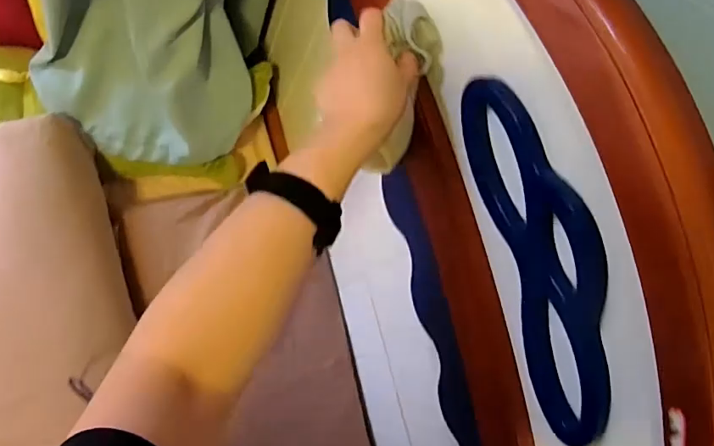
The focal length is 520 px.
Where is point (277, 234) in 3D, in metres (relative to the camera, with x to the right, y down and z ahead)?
(-0.051, 0.007, 0.330)

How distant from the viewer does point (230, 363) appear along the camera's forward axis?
29.9 cm

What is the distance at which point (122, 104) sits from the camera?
72.1 cm

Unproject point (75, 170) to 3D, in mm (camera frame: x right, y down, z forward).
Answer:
(-395, -72, 657)

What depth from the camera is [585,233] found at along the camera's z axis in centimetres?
32.8

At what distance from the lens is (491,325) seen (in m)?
0.440

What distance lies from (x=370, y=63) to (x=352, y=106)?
0.149ft

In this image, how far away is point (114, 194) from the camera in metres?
0.817

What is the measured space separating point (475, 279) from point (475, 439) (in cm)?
16.6

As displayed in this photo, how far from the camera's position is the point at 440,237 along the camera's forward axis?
0.481 m

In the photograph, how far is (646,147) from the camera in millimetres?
253

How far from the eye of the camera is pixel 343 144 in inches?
15.03

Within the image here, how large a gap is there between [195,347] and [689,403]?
287 millimetres

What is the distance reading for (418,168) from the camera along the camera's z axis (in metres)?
0.492

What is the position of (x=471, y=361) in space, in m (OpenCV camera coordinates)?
(0.107, 0.127, 0.463)
